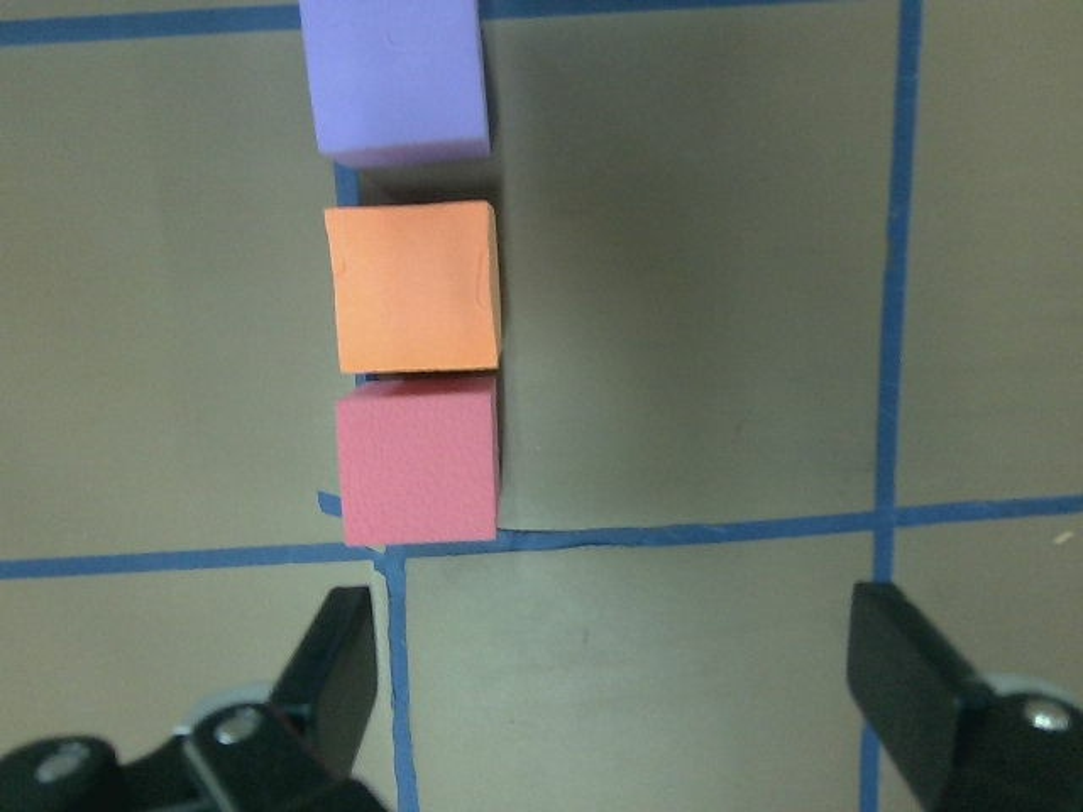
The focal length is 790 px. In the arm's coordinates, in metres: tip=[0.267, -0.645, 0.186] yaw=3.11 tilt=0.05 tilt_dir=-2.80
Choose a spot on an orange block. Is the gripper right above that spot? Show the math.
Orange block: pixel (417, 285)
Spot straight below the gripper: (571, 403)
Offset right in the image ≈ -0.060 m
Offset up in the image ≈ 0.056 m
Image right, in the arm's axes = (cos(yaw), sin(yaw)) = (cos(3.11), sin(3.11)) = (-1.000, 0.032)
Image up, in the arm's axes = (-sin(yaw), cos(yaw)) = (-0.032, -1.000)
Move = offset right × image right + offset up × image up = -0.060 × (-1.000, 0.032) + 0.056 × (-0.032, -1.000) = (0.058, -0.058) m
New position = tip + move = (0.267, -0.645) + (0.058, -0.058) = (0.325, -0.703) m
Length of the move = √(0.058² + (-0.058)²) = 0.082 m
Lined up (within 0.02 m)? 0.082 ≥ 0.02, so no
